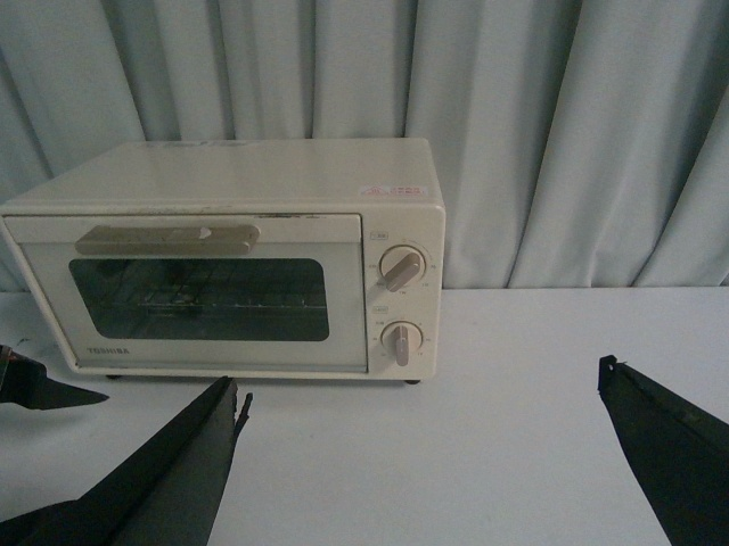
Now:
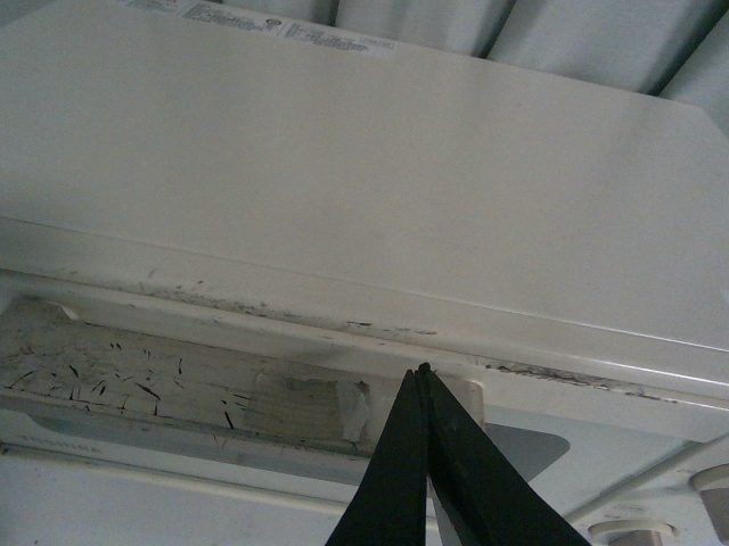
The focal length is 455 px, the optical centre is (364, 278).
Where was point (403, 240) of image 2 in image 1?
[232, 191]
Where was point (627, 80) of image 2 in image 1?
[383, 134]
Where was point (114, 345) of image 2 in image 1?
[129, 231]
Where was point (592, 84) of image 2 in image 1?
[360, 139]
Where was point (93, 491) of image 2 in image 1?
[127, 387]
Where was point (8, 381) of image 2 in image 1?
[96, 240]
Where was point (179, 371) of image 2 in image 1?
[150, 233]
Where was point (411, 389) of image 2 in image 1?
on the gripper
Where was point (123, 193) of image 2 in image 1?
[132, 193]
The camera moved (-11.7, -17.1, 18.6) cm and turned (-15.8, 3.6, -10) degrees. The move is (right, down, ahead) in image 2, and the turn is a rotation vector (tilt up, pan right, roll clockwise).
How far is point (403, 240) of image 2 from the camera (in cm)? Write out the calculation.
Match in image 1: (232, 191)
Lens distortion: small
Corrected for the turn = (232, 191) rotated by (15.8, -3.6, 10) degrees = (216, 19)
Shift in y = 19 − 240 = -221 px
Pixels from centre = 19 − 278 = -259 px
Depth = (focal length × move down − pixels from centre × move ahead) ÷ shift = (455 × (-17.1) − (-259) × 18.6) ÷ (-221) = (-7780.5 − (-4817.4)) ÷ (-221) = -2963.1 ÷ (-221) = 13.4 cm
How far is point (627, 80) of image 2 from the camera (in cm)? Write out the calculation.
Match in image 1: (383, 134)
Lens distortion: small
Corrected for the turn = (383, 134) rotated by (15.8, -3.6, 10) degrees = (395, -16)
Shift in x = 395 − 627 = -232 px
Pixels from centre = 395 − 364 = 31 px
Depth = (focal length × move right − pixels from centre × move ahead) ÷ shift = (455 × (-11.7) − 31 × 18.6) ÷ (-232) = (-5323.5 − 576.6) ÷ (-232) = -5900.1 ÷ (-232) = 25.4 cm
